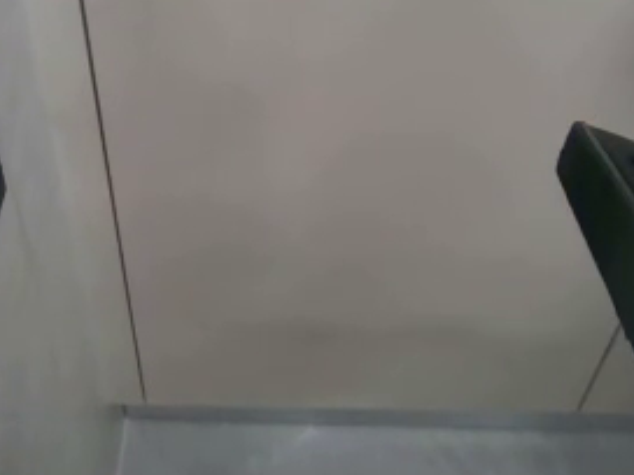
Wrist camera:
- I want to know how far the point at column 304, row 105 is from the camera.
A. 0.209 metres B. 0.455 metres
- B.
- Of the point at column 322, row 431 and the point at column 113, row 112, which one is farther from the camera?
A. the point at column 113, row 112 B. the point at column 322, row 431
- B.
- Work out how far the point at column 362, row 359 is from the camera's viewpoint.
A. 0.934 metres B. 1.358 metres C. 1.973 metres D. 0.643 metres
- D.
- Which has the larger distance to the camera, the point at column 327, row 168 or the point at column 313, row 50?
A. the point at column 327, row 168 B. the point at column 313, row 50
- A.
